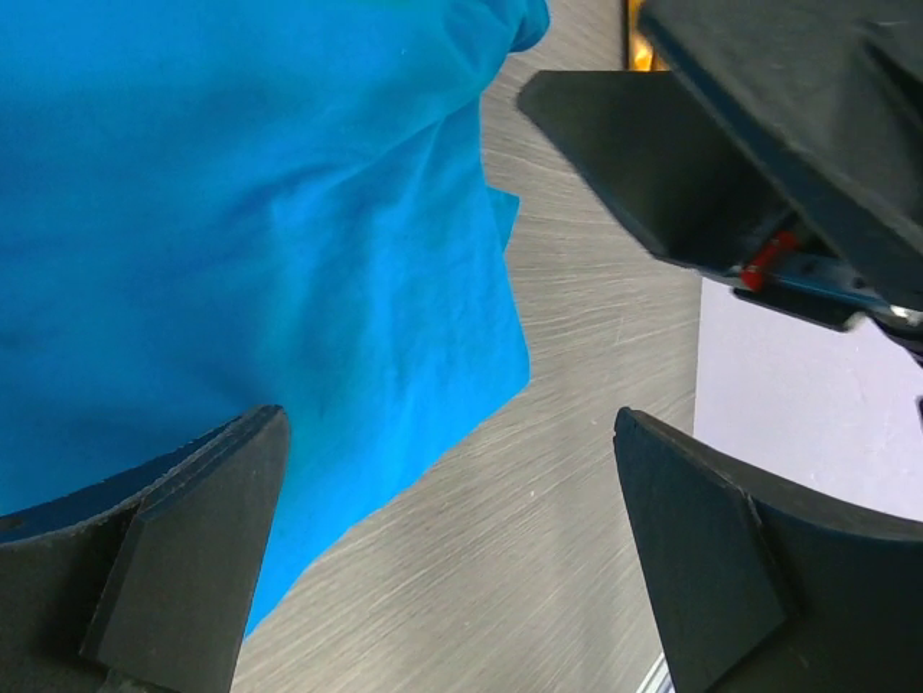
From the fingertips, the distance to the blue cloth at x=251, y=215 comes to 91 mm.
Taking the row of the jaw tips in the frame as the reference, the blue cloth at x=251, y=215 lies above it.
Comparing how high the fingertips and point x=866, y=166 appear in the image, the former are lower.
